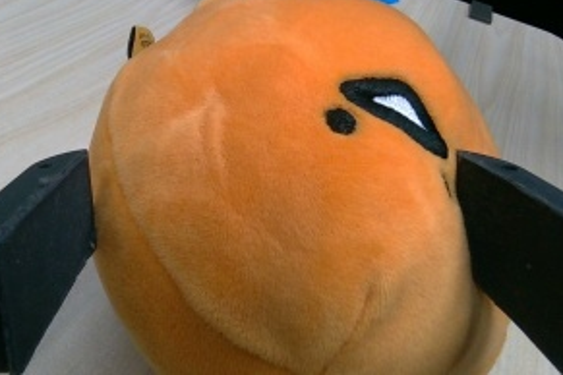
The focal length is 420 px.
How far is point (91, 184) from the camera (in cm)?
9.3
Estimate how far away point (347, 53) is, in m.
0.088
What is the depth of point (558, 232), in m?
0.067
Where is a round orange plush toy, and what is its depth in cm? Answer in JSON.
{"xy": [291, 116], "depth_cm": 8.0}
